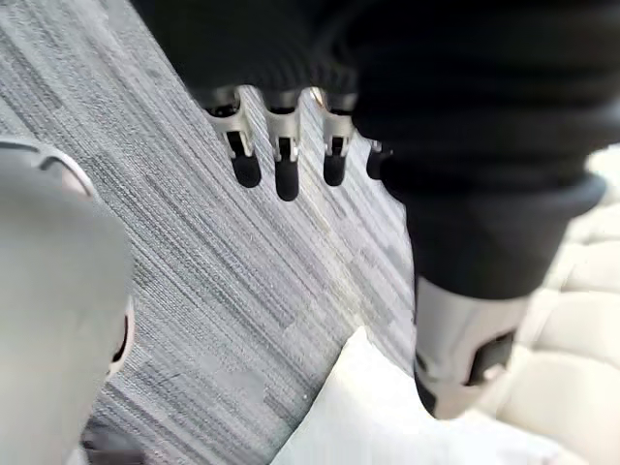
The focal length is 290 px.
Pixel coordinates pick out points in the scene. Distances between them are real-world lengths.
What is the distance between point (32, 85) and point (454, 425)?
0.877 m

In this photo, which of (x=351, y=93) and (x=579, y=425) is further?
(x=579, y=425)

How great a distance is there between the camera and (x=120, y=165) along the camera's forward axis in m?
0.522

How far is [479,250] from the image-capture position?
0.062 meters

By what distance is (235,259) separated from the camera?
620 mm

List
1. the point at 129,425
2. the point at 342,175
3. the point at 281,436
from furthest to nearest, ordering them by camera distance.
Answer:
the point at 281,436 > the point at 129,425 > the point at 342,175

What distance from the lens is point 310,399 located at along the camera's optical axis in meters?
0.689

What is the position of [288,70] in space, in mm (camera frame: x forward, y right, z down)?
(68, -7, -39)

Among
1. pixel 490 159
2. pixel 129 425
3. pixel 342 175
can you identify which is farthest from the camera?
pixel 129 425

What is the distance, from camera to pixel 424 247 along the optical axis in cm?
7.1

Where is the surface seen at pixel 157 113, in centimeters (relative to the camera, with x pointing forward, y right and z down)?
(55.3, -30.5, -23.8)

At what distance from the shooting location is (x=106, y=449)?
490 millimetres

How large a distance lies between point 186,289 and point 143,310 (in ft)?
0.254

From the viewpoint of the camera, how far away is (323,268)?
28.74 inches

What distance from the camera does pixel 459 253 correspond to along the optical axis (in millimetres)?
65

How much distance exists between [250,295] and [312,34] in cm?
61.2

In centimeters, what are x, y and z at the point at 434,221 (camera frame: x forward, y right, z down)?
(6.5, 2.5, -0.4)

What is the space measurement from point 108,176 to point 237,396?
19.09 inches

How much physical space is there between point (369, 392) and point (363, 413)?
1.57 inches

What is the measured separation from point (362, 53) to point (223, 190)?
0.597 metres

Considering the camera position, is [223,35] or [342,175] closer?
[223,35]

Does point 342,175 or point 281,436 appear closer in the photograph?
point 342,175

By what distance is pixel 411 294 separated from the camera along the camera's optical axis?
34.30 inches
